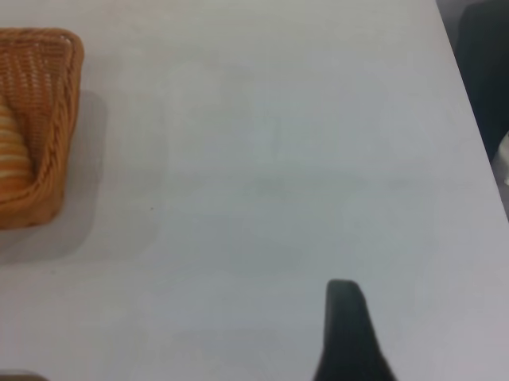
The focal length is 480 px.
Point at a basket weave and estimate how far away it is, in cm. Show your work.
Position in the image: (41, 59)
Edge pixels: (42, 29), (42, 223)
Span in the image = 223 − 29 = 194 px
Physical span ≈ 18.4 cm
Depth = focal length × physical span / span in the image = 480 × 18.4 / 194 = 45.5 cm
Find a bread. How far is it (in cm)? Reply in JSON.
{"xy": [17, 168], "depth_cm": 42.9}
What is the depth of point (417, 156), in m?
0.517
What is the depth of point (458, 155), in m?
0.521
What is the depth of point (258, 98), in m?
0.546
